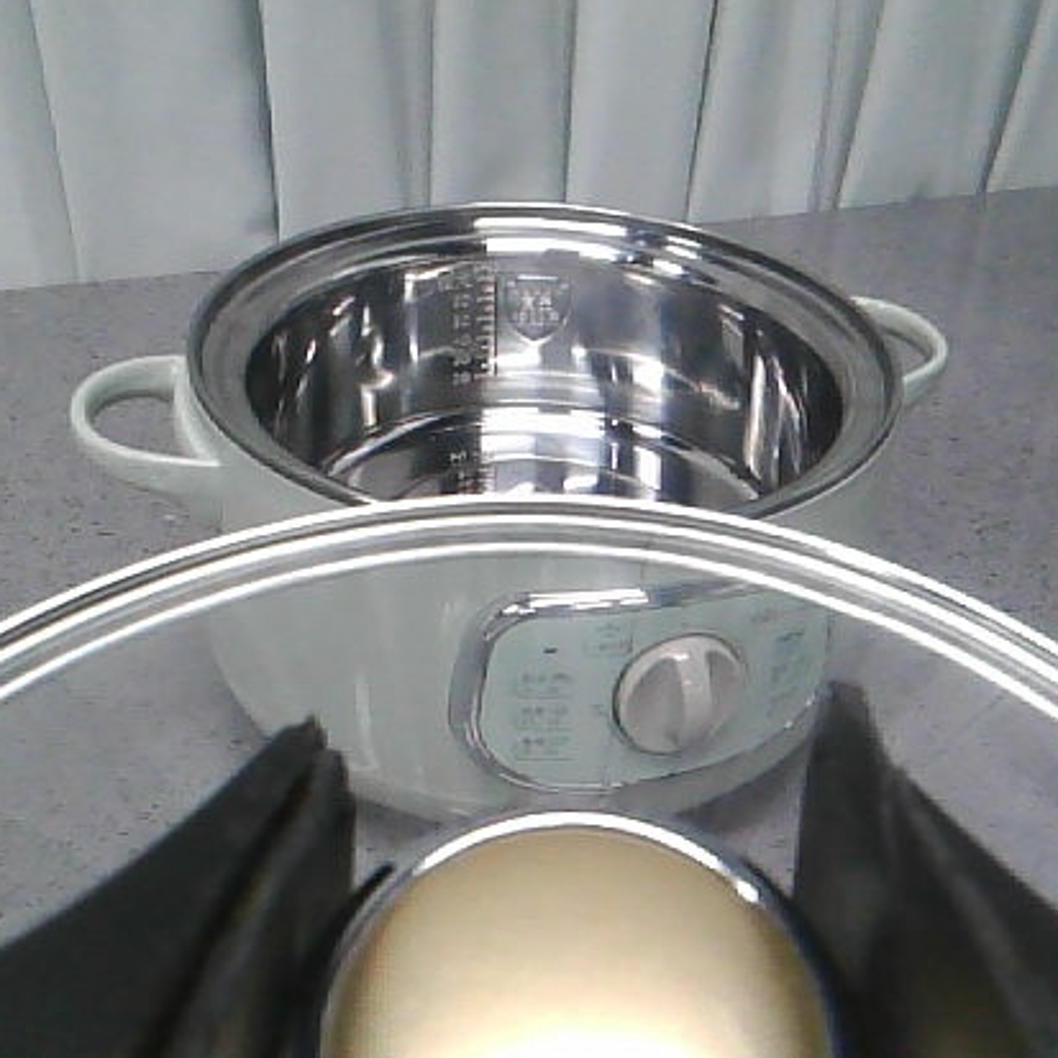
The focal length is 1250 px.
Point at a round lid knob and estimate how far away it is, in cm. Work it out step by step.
Location: (682, 685)
Edges: (630, 740), (726, 644)
Apparent size = sqrt((726 - 630)^2 + (740 - 644)^2) = 136 px
Physical size: about 4.0 cm
Distance = focal length * physical size / apparent size = 1250 * 4.0 / 136 = 36.8 cm
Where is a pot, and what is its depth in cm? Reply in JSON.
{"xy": [488, 347], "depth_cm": 52.1}
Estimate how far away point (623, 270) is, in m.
0.51
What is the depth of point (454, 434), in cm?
52.2
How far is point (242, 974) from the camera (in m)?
0.09
